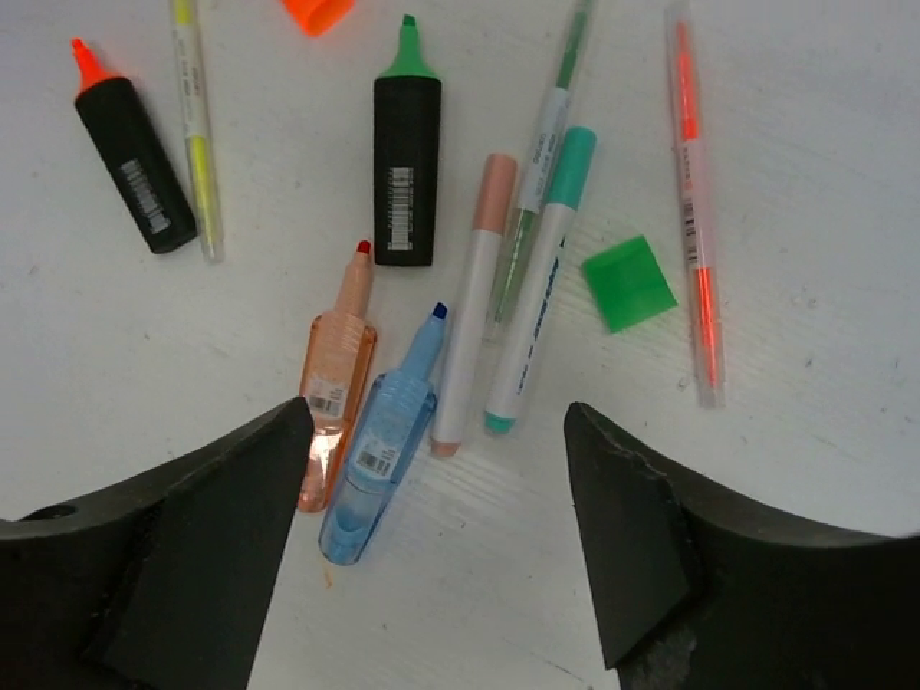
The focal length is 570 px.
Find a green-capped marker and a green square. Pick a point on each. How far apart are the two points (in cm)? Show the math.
Green-capped marker: pixel (407, 89), depth ≈ 21.7 cm
Green square: pixel (624, 276), depth ≈ 21.2 cm
Difference across the image ≈ 11.0 cm
Depth difference = 21.7 - 21.2 = 0.5 cm
Distance = sqrt(difference across the image^2 + depth difference^2) = sqrt(11.0^2 + 0.5^2) = 11.0 cm
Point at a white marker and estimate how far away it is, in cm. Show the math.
Location: (509, 384)
Edges: (496, 433), (582, 128)
Span in the image = sqrt((582 - 496)^2 + (433 - 128)^2) = 317 px
Real span ≈ 12.4 cm
Depth = focal length * real span / span in the image = 570 * 12.4 / 317 = 22.3 cm
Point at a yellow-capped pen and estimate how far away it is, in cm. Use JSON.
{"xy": [187, 42], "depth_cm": 24.3}
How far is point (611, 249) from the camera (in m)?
0.212
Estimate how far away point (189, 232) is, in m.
0.242
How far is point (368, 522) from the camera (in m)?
0.232
